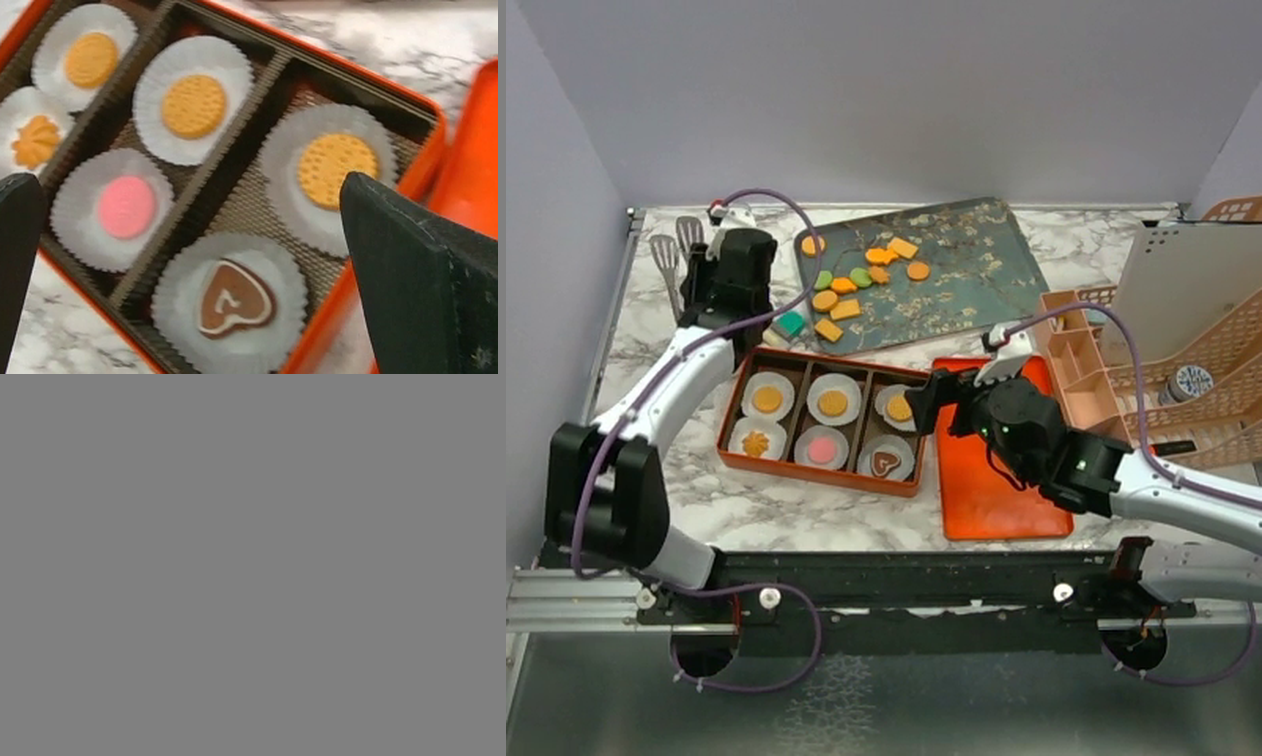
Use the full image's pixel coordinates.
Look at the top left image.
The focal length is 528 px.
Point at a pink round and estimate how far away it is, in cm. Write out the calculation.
Position in the image: (129, 206)
Edge pixels: (104, 229), (149, 184)
Size in the image = √((149 - 104)² + (229 - 184)²) = 64 px
Real size ≈ 4.5 cm
Distance = focal length × real size / size in the image = 528 × 4.5 / 64 = 37.1 cm
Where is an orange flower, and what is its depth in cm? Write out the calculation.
Position in the image: (38, 140)
Edge pixels: (17, 162), (54, 123)
Size in the image = √((54 - 17)² + (162 - 123)²) = 54 px
Real size ≈ 4.4 cm
Distance = focal length × real size / size in the image = 528 × 4.4 / 54 = 43.0 cm
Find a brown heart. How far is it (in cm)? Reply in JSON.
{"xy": [233, 302], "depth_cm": 31.5}
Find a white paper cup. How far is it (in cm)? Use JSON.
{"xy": [56, 50], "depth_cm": 44.8}
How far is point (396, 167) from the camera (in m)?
0.30
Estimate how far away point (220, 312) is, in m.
0.32
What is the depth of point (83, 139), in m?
0.37
